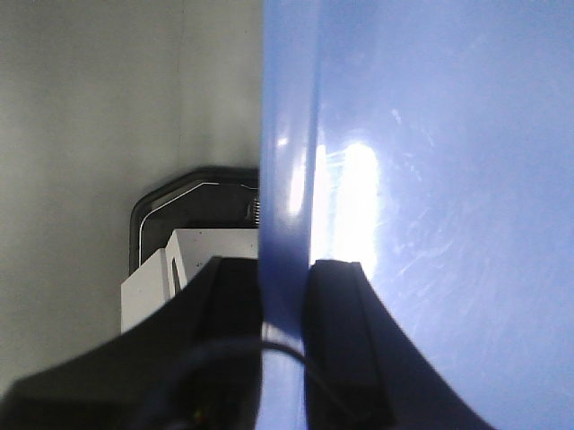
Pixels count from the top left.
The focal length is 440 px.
Estimate, in the real 3D scene, the distance from the point at column 222, row 32 to the point at column 104, row 322. Report lengths in centimeters.
81.5cm
Between the point at column 379, row 322 and the point at column 227, row 251, what's the distance, in centimeters?
81.2cm
Who's closer to the camera, the point at column 219, row 211 or the point at column 379, row 322?
The point at column 379, row 322
Is the point at column 431, row 186 nearer than 7cm to the camera or not?
No
